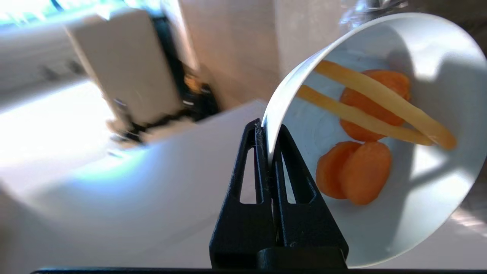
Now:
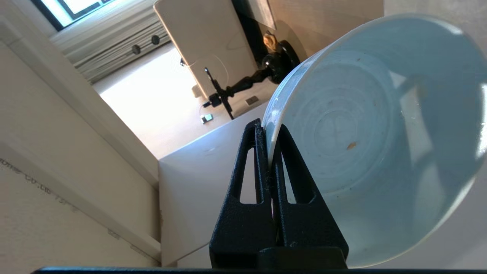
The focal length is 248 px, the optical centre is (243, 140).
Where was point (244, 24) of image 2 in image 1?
[170, 64]
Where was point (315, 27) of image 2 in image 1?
[229, 72]
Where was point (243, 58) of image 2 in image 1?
[166, 96]
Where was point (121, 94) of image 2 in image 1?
[15, 121]
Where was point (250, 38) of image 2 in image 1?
[176, 77]
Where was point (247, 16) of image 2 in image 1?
[174, 57]
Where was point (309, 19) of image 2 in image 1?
[224, 65]
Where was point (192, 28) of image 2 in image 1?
[112, 59]
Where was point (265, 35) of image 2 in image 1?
[187, 76]
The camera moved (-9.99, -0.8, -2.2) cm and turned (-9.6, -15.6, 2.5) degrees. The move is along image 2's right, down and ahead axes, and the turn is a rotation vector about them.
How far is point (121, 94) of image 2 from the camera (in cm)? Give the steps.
Same point in image 1: (15, 121)
Lens distortion: small
Corrected for the turn = (15, 121) rotated by (9.6, 15.6, -2.5) degrees = (112, 92)
Parallax in x = 112 - 121 = -9 px, too small to triangulate
Depth ≈ 288.9 cm
